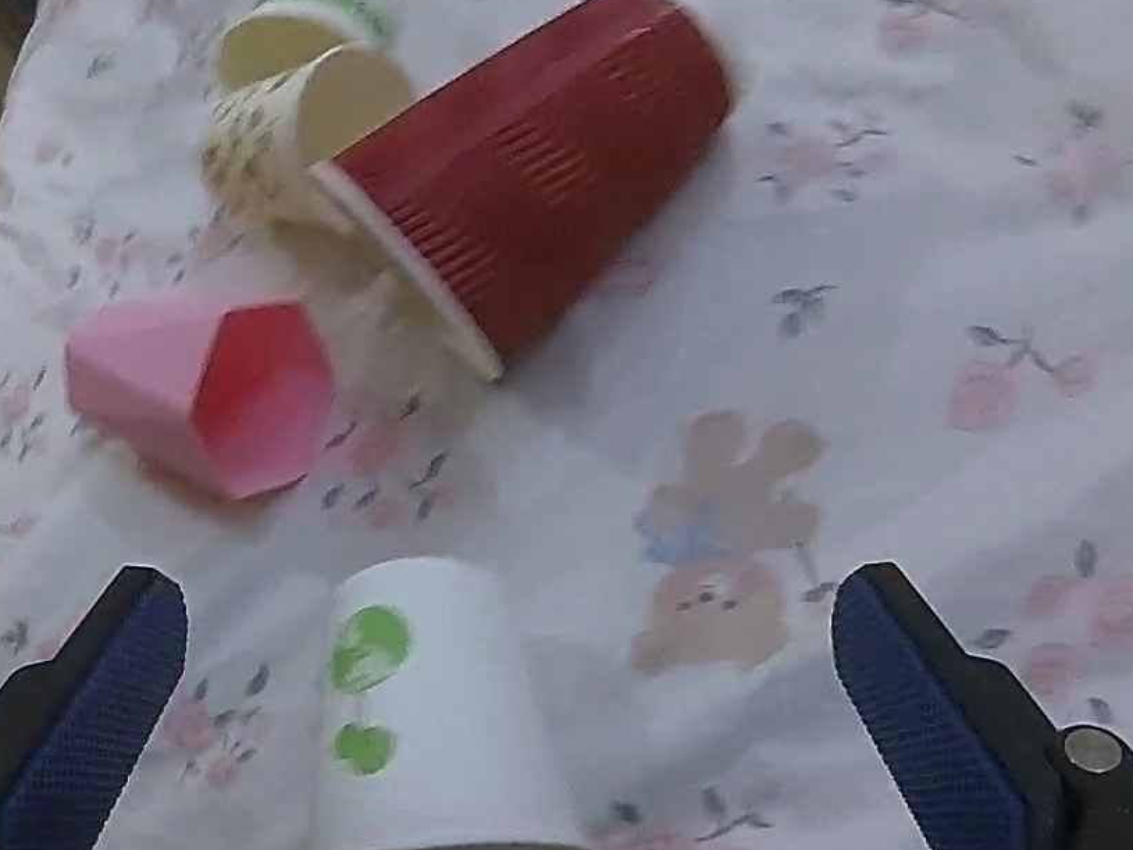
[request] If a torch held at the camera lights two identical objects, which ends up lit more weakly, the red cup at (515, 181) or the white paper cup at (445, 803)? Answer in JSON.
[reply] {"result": "the red cup"}
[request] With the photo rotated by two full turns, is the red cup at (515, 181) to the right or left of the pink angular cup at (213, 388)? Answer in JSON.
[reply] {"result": "right"}
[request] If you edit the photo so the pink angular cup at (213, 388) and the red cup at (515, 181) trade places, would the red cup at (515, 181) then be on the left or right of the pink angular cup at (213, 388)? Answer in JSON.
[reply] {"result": "left"}
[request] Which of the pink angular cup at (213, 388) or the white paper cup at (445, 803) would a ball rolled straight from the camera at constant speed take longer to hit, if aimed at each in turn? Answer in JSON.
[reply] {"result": "the pink angular cup"}
